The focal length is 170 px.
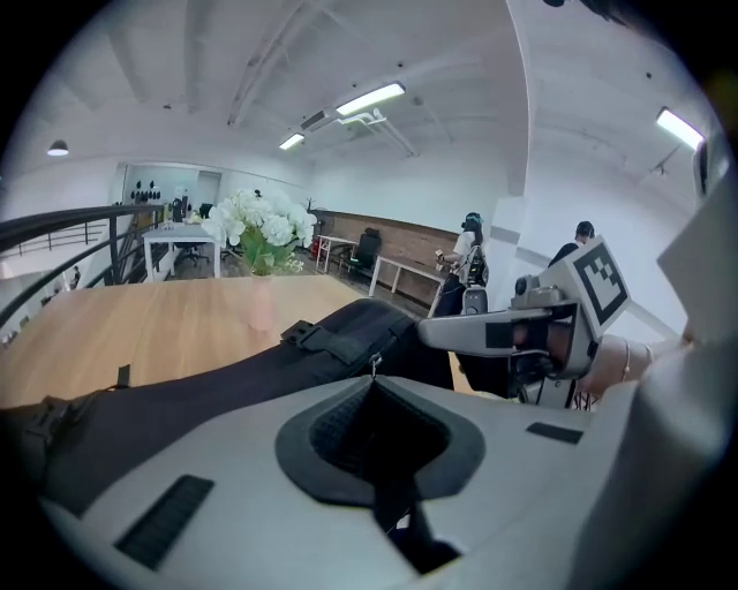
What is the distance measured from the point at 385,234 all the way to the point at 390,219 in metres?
0.31

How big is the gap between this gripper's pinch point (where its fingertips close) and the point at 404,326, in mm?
44

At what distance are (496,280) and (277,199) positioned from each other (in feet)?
8.84

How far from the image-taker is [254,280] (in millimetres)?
317

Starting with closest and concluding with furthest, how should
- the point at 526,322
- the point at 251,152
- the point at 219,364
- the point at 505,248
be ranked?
the point at 526,322, the point at 219,364, the point at 505,248, the point at 251,152

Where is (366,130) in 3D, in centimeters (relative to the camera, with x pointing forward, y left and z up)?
(272.4, 5.5, 324.3)

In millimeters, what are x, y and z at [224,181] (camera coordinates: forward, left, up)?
(3294, 3787, 2923)

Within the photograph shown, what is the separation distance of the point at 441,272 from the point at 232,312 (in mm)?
2625

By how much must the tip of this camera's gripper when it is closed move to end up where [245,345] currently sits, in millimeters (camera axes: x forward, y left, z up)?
(187, 255, -52)

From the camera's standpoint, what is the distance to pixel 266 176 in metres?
3.89

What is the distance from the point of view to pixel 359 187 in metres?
3.60

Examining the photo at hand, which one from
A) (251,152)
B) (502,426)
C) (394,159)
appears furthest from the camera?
(251,152)

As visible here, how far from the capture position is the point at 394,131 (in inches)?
85.77

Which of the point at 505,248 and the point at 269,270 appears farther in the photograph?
the point at 505,248

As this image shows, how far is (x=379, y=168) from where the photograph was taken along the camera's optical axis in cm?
321.5

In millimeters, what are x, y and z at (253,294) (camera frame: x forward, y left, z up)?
(326, 243, -4)

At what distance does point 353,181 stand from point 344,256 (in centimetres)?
184.3

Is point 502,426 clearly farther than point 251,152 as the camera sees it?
No

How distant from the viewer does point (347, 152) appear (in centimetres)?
365.5

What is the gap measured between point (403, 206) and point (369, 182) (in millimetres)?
1063

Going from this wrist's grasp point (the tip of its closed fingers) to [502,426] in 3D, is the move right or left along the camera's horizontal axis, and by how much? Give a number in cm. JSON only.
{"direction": "right", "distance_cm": 3.9}

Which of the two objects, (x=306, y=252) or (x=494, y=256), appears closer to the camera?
(x=494, y=256)

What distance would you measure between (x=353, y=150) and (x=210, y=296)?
469.1cm

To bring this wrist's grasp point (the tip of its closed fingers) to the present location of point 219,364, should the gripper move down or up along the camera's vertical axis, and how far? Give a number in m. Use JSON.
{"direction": "down", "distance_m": 0.072}

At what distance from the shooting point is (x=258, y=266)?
0.28 metres

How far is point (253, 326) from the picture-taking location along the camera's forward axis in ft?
1.13

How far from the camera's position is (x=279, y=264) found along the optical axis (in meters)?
0.28
